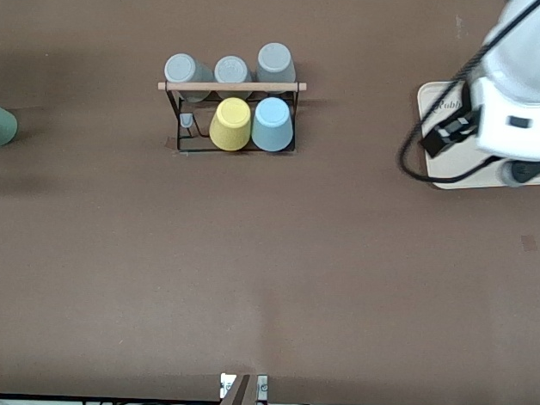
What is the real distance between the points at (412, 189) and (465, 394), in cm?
36.5
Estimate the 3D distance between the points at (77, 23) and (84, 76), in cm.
12.7
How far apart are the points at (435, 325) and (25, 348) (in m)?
0.73
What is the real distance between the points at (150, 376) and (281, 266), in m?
0.30
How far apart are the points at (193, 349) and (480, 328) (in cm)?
51.0
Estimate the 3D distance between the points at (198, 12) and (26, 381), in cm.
77.8
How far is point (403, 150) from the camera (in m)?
1.11
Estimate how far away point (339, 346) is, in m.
0.99
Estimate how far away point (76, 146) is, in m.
1.11
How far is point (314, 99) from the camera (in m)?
1.14
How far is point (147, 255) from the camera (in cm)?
103.9
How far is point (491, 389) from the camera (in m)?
0.96
